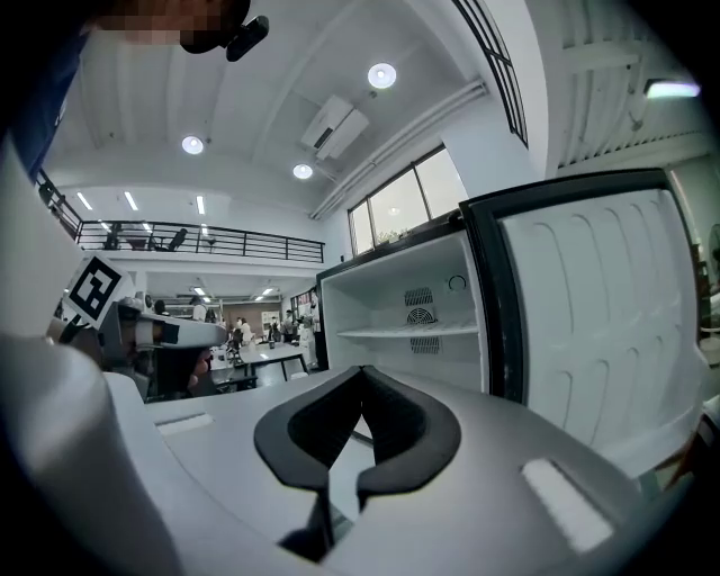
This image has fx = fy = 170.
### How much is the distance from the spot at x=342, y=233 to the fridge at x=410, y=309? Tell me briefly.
4.74 metres or so.

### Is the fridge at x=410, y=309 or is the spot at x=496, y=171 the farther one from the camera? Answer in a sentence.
The farther one is the spot at x=496, y=171.

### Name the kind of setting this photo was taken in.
A large indoor workspace with a mezzanine

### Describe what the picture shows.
A fisheye view past a gripper with black fingers shows an open, empty white fridge in a high-ceilinged workspace, with people and tables in the background.

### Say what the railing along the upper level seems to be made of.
Dark-painted metal

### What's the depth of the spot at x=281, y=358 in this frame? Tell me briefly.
About 1.56 metres from the camera.

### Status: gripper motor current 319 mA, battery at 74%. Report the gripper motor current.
319 mA

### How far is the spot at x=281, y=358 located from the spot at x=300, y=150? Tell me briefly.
Somewhere around 4.72 metres.

